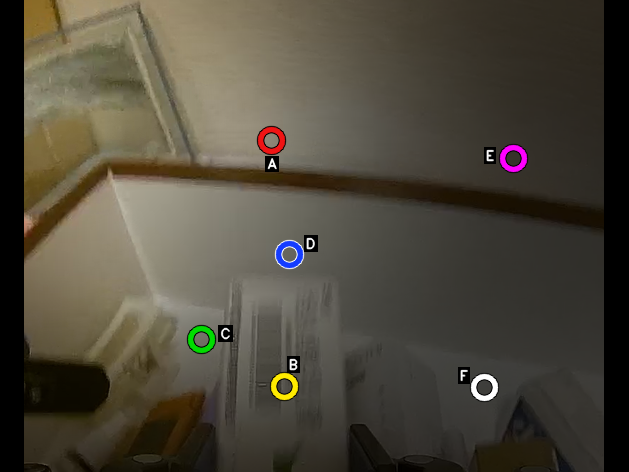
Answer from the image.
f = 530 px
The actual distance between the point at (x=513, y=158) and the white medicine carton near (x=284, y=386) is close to three hundred seventy-five millimetres.
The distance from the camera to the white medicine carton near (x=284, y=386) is one hundred thirty-five millimetres.
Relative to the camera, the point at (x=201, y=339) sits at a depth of three hundred forty-three millimetres.
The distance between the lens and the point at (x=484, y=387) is two hundred ninety-six millimetres.
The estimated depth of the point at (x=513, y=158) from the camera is four hundred forty-four millimetres.
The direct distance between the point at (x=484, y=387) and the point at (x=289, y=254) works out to one hundred thirty-nine millimetres.
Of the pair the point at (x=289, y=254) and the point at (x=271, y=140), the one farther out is the point at (x=271, y=140).
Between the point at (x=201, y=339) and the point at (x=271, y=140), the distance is two hundred forty-three millimetres.
